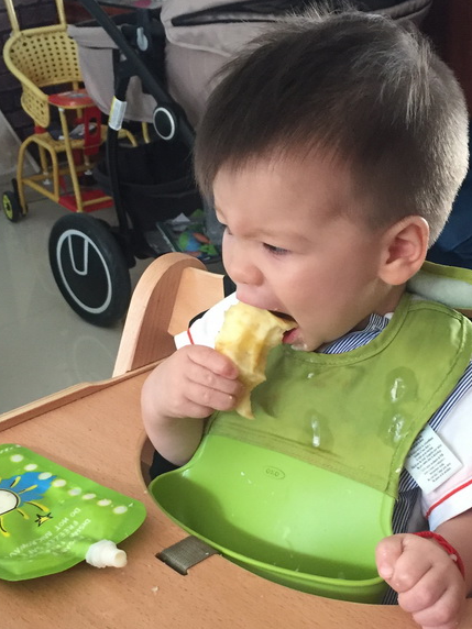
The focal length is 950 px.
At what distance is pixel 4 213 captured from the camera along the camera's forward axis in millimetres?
3695

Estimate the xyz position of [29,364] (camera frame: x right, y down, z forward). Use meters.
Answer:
(-0.57, 0.14, 2.59)

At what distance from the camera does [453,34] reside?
8.55 ft

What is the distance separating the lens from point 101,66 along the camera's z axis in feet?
8.83

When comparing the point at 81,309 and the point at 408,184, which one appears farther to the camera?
the point at 81,309

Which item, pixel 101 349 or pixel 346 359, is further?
pixel 101 349

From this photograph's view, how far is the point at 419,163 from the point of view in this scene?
2.85 ft

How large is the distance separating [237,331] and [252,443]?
0.14 m

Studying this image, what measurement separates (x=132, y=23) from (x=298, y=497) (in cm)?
200

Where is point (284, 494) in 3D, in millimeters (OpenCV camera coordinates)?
(48, 176, 920)

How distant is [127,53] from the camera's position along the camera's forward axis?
2.51 metres

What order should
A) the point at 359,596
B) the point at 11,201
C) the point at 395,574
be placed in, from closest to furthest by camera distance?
1. the point at 395,574
2. the point at 359,596
3. the point at 11,201

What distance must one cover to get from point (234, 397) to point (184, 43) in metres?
1.69

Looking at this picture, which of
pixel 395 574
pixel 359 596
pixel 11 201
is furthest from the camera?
pixel 11 201

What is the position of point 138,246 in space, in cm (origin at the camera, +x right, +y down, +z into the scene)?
(-29, -19, 279)

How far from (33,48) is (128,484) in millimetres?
3028

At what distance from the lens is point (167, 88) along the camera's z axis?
8.43ft

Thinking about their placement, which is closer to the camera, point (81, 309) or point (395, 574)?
point (395, 574)

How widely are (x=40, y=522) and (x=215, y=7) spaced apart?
1.77 m

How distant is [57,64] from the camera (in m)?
3.71

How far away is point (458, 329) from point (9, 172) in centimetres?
324

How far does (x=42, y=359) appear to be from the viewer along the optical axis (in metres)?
2.62

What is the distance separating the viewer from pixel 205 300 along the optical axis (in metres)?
1.05
